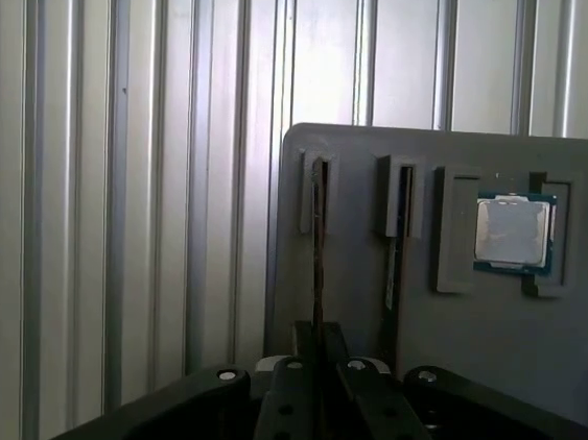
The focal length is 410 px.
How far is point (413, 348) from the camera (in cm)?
19.7
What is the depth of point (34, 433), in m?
0.201
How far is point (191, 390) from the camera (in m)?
0.099
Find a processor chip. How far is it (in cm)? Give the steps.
Pixel: (514, 223)
Edges: (512, 272), (517, 194)
Span in pixels = √((517 - 512)² + (272 - 194)²) = 78 px
Physical span ≈ 3.6 cm
Distance from the camera = focal length × physical span / span in pixels = 410 × 3.6 / 78 = 18.9 cm
